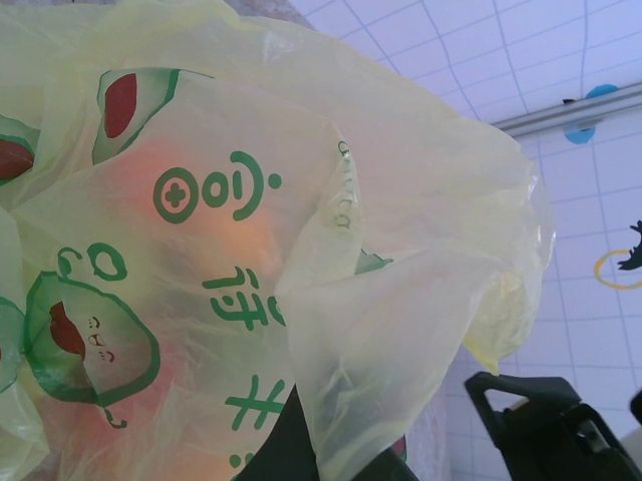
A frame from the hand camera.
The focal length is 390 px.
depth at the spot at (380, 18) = 50 cm.
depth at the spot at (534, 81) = 64 cm.
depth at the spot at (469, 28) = 53 cm.
